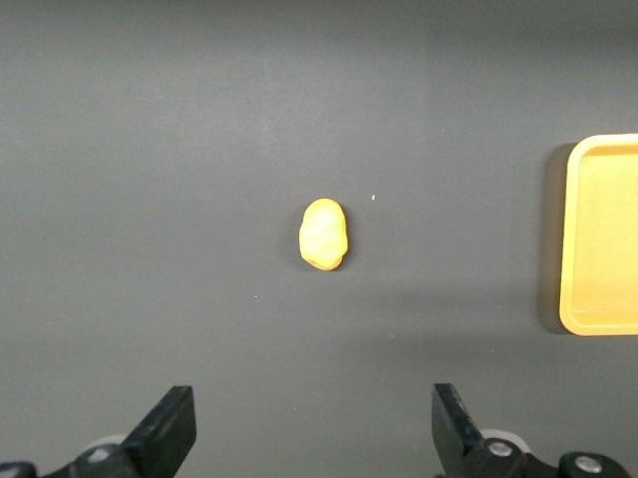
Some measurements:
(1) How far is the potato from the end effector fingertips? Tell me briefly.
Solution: Distance from the claw tips to the potato is estimated at 36.6 cm.
